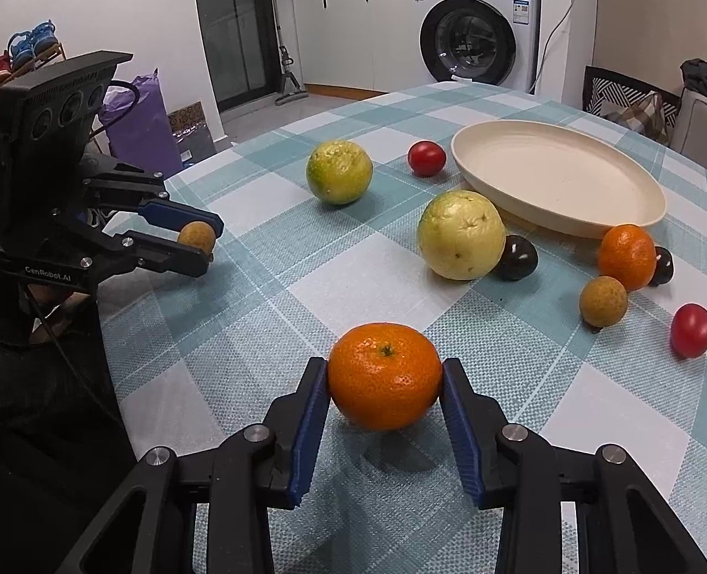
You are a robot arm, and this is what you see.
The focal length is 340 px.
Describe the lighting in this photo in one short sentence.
The scene is evenly lit with soft indoor light.
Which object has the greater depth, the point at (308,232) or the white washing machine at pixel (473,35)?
white washing machine at pixel (473,35)
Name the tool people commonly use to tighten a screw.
a screwdriver
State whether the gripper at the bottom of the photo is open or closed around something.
closed around a fruit
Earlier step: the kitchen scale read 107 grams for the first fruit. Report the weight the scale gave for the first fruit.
107 grams
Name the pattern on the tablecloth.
checked plaid
